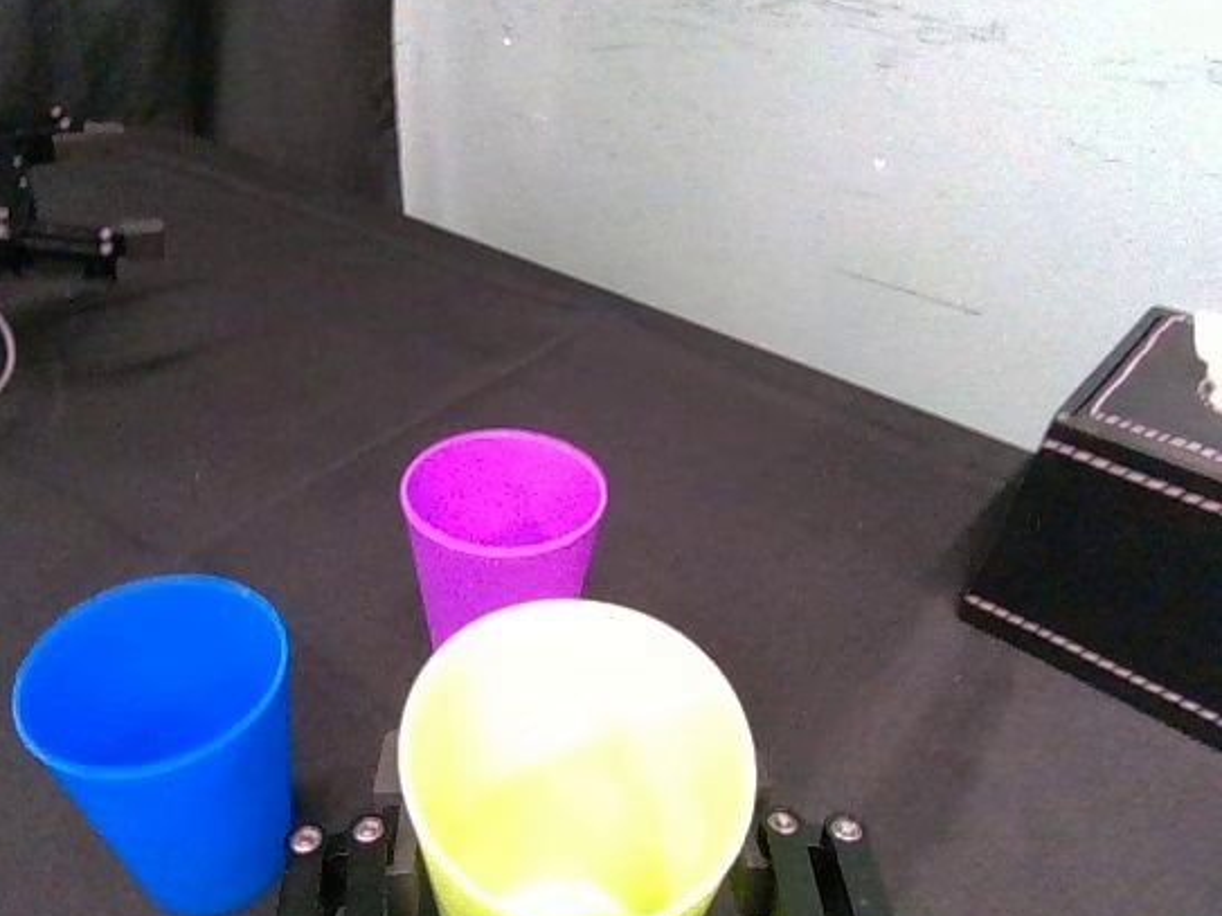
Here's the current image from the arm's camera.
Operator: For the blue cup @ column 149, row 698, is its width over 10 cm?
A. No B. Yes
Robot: A.
